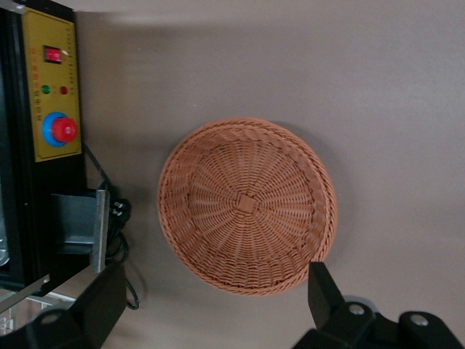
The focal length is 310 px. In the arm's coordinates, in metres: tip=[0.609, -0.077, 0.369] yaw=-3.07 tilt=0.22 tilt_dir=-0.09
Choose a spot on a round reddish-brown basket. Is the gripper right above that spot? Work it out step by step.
Round reddish-brown basket: at (248, 204)
Where the gripper would land: (298, 165)
Offset right in the picture: about -0.084 m
Offset up in the picture: about -0.070 m
Picture right, in the arm's axes = (cos(yaw), sin(yaw)) = (cos(-3.07), sin(-3.07)) = (-0.997, -0.072)
Picture up, in the arm's axes = (-sin(yaw), cos(yaw)) = (0.072, -0.997)
Move = offset right * picture right + offset up * picture up = -0.084 * (-0.997, -0.072) + (-0.070) * (0.072, -0.997) = (0.079, 0.076) m
New position = tip + move = (0.609, -0.077) + (0.079, 0.076) = (0.688, -0.001) m
Distance to move = sqrt(0.079^2 + 0.076^2) = 0.110 m
Lined up (within 0.02 m)? 0.110 >= 0.02, so no
